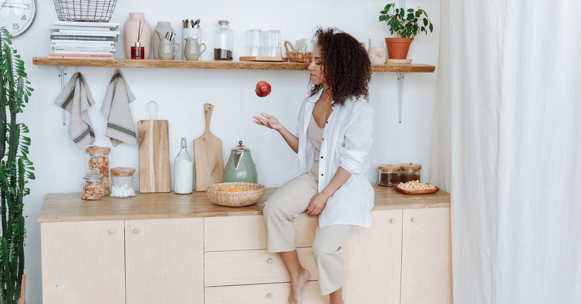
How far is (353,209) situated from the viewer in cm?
254

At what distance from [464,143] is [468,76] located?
13.5 inches

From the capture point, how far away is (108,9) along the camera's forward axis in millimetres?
2711

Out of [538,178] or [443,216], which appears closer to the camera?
[538,178]

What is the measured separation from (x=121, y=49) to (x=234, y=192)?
101cm

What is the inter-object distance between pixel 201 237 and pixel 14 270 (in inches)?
33.7

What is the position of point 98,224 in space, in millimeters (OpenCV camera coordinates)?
(-863, 324, 2426)

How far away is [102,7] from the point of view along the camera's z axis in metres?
2.74

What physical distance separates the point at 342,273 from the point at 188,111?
1.23 metres

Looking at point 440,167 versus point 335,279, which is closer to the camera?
point 335,279

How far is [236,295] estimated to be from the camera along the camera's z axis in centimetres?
260

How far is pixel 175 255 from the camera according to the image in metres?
2.51

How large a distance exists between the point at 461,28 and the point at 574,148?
896 mm

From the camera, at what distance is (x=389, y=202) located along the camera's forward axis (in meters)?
2.78

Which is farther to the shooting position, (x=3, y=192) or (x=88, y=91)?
(x=88, y=91)

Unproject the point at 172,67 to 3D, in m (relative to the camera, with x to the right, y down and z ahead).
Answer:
(-0.59, -0.43, 2.71)

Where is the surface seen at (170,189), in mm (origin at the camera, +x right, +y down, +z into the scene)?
(-668, 208, 3010)

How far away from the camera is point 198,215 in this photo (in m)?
2.51

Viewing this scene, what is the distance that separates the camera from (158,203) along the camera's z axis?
268 cm

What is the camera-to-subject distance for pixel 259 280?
103 inches

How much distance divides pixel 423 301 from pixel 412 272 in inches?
7.1
